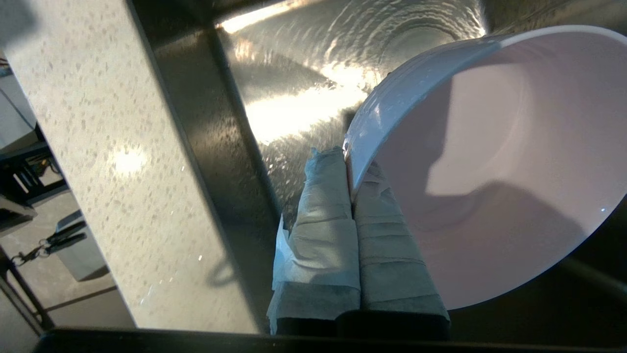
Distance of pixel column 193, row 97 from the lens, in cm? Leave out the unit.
30.9
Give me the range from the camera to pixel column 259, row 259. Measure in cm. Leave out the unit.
33.8
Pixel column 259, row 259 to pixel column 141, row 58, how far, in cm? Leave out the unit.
21.6
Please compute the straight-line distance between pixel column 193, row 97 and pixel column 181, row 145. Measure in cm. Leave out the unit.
7.6
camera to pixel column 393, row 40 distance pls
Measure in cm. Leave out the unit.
45.9
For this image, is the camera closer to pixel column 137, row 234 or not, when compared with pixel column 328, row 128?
Yes.
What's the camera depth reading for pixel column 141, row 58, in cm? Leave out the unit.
24.4
